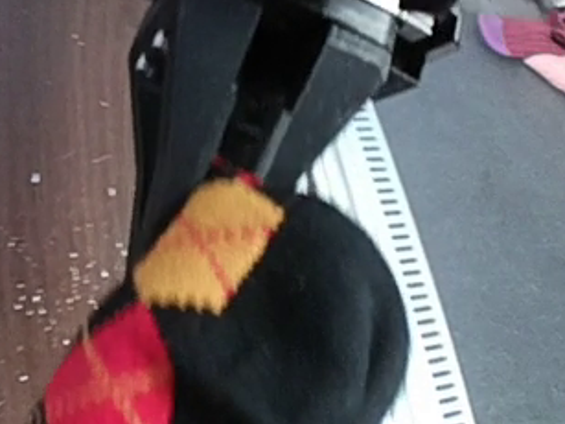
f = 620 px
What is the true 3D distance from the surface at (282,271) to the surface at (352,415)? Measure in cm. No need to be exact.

3

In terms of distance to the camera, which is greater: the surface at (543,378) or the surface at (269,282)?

surface at (543,378)

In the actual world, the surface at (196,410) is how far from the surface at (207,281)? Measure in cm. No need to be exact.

3

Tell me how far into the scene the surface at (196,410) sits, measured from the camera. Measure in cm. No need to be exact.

11

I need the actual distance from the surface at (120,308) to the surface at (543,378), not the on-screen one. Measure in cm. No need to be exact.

46

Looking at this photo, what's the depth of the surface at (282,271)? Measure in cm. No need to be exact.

13

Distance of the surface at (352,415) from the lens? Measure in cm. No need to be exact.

11

